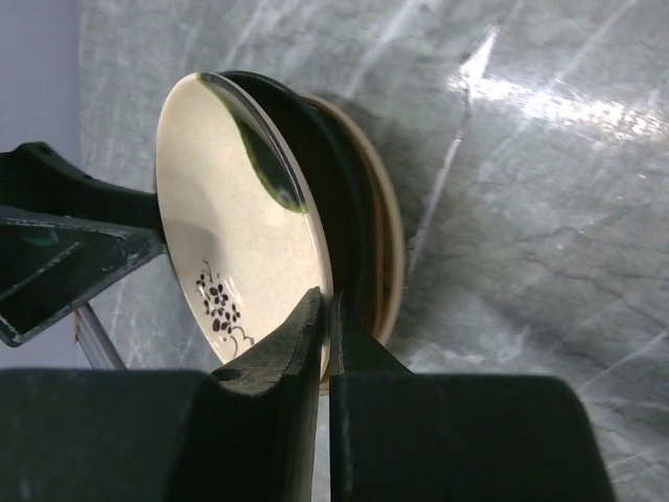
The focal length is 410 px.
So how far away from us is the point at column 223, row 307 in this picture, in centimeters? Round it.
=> Roughly 24 centimeters.
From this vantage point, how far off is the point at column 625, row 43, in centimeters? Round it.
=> The depth is 12 centimeters.
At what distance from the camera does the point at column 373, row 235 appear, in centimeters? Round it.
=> I'd estimate 16 centimeters.
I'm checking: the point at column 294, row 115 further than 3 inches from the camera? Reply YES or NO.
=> YES
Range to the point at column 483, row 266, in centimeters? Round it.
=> 16 centimeters from the camera.
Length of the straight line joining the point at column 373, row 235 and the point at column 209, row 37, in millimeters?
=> About 207 millimeters apart.
